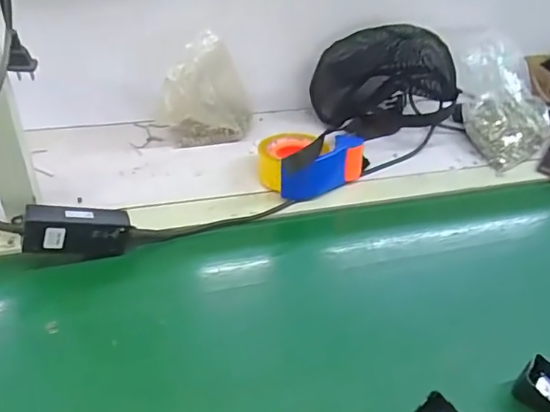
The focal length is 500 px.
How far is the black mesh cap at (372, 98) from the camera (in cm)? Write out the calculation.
Endpoints: (283, 160), (455, 103)
Actual span ~ 31.6 cm
Apparent span = sqrt((455 - 283)**2 + (160 - 103)**2) = 181 px
Depth = focal length * actual span / apparent span = 500 * 31.6 / 181 = 87.3 cm
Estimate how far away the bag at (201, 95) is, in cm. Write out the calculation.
Endpoints: (205, 31), (205, 145)
Actual span ~ 18.0 cm
Apparent span = 145 - 31 = 114 px
Depth = focal length * actual span / apparent span = 500 * 18.0 / 114 = 78.9 cm
